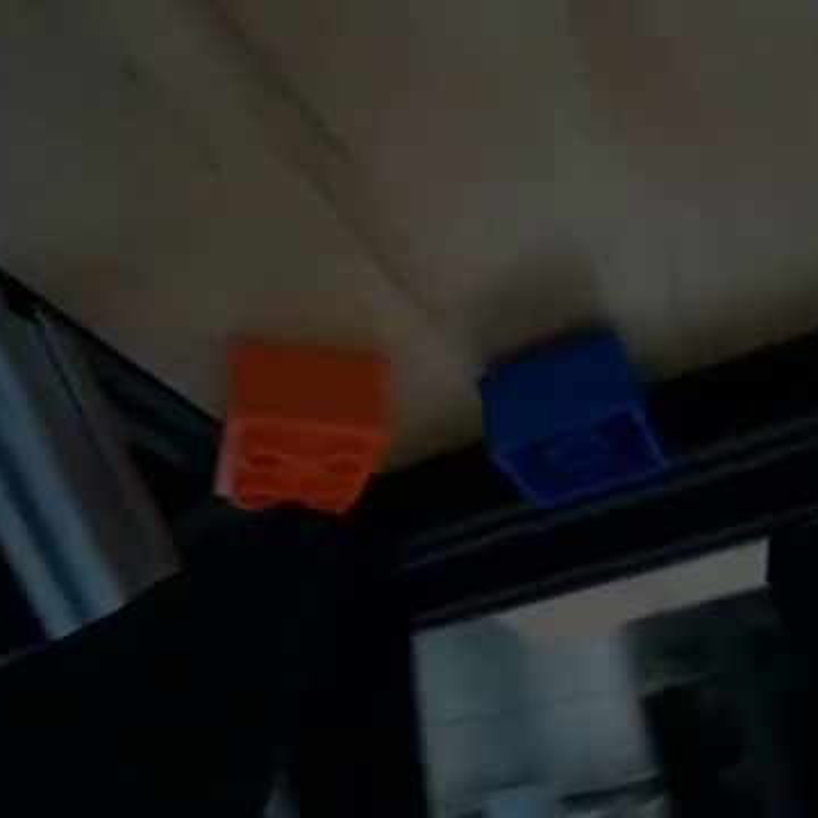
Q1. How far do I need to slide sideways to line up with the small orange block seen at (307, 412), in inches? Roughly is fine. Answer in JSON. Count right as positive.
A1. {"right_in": -2}

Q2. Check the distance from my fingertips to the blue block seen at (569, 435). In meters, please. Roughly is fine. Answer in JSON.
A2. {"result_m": 0.06}

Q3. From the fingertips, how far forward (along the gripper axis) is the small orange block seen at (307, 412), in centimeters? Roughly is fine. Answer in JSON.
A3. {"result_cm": 4}

